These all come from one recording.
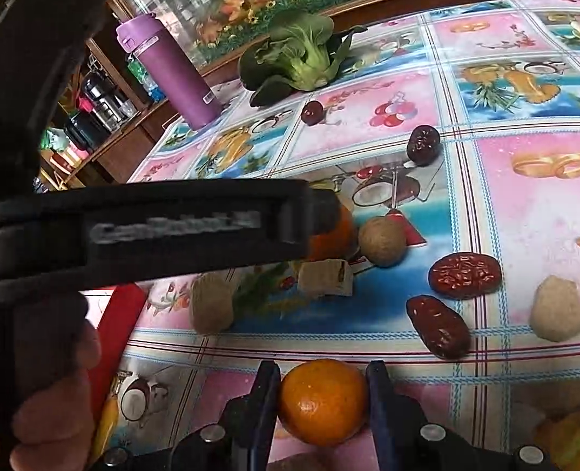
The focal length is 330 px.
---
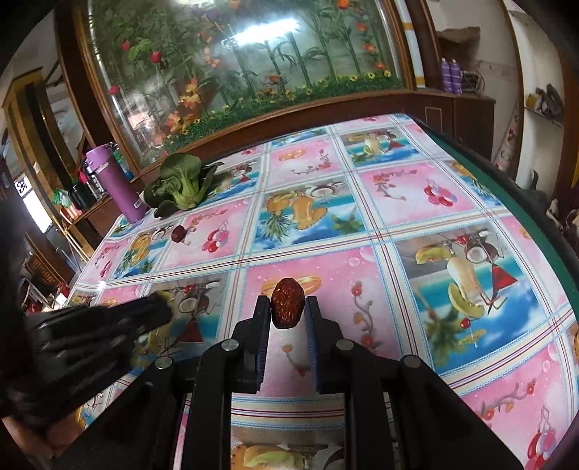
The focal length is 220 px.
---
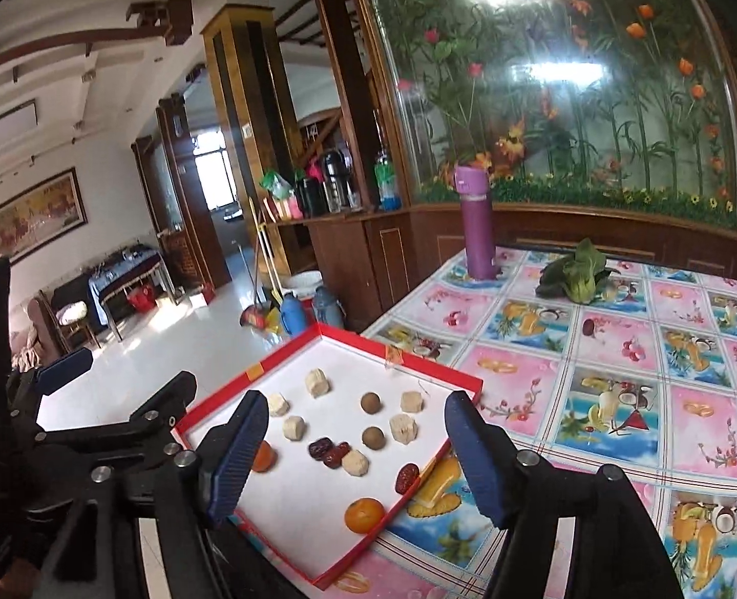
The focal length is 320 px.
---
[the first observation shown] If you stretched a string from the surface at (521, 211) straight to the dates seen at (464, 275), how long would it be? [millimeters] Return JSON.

{"value_mm": 56}

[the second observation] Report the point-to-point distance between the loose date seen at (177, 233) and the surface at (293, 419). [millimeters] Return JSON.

{"value_mm": 287}

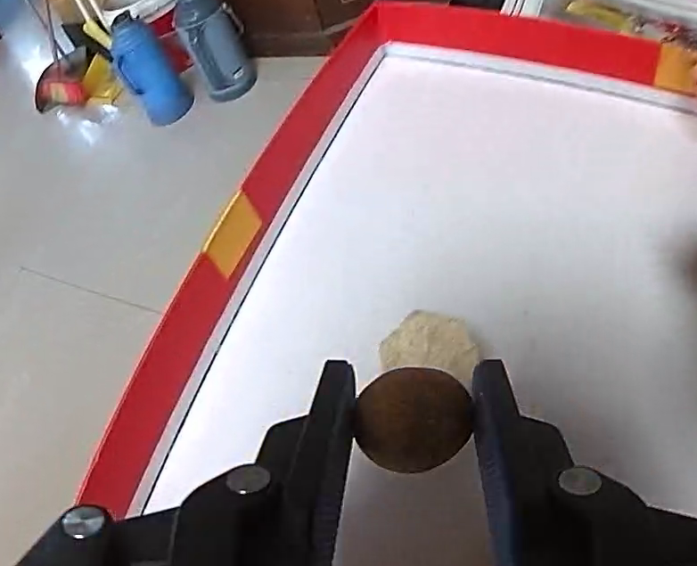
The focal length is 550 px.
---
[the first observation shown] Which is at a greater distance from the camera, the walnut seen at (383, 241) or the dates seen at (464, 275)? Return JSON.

{"value": "walnut"}

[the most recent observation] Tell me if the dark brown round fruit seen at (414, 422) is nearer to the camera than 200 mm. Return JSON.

{"value": true}

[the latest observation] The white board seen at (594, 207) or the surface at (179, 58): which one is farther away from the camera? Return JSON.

{"value": "surface at (179, 58)"}

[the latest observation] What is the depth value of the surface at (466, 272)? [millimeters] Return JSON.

{"value_mm": 173}

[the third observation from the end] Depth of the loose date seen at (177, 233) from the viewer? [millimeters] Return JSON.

{"value_mm": 305}

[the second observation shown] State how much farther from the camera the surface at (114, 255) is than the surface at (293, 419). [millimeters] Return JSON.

{"value_mm": 259}

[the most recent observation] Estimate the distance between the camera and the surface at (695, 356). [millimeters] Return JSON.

{"value_mm": 141}

